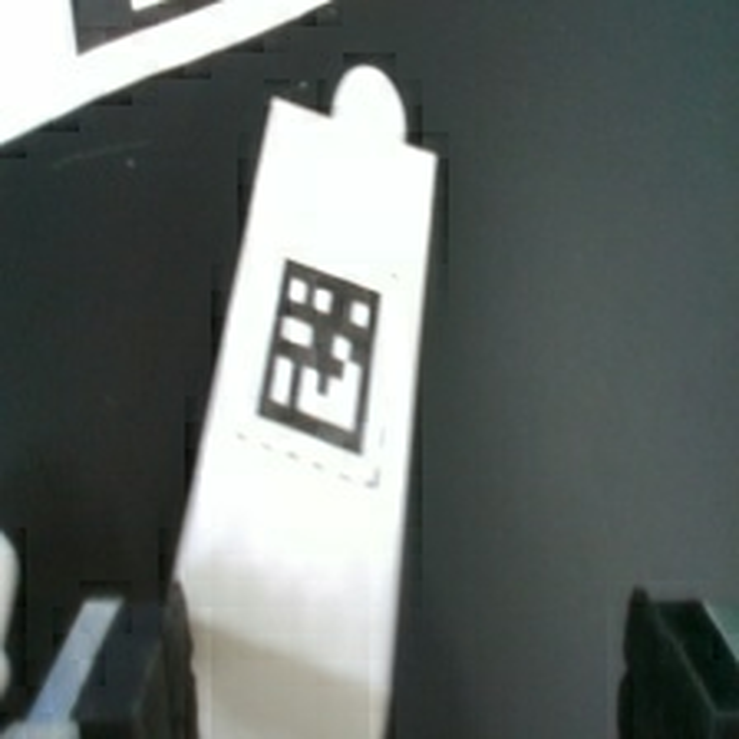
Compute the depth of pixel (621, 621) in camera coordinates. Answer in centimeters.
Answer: Close to 12.0 centimeters.
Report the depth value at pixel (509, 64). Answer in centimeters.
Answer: I'd estimate 16.5 centimeters.
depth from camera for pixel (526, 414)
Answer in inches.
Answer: Its depth is about 5.2 inches.
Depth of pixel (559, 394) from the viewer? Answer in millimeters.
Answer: About 135 millimeters.
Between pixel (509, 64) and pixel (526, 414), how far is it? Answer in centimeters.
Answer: Around 6.9 centimeters, point to point.
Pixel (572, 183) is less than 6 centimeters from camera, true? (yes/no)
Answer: no
